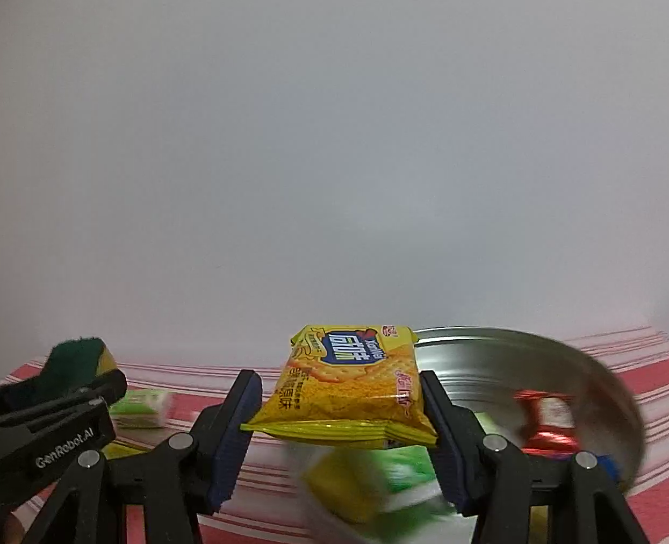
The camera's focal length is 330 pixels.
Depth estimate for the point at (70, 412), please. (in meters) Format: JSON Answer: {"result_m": 0.100}
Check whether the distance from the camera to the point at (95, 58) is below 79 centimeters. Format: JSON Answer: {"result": true}
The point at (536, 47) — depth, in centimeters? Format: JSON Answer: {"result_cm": 29.7}
